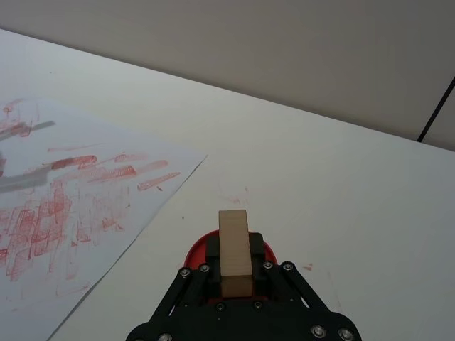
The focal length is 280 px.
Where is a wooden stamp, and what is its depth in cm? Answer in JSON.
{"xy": [234, 252], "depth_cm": 15.1}
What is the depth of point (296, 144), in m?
0.315
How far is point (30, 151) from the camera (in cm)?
28.9
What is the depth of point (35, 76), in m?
0.416
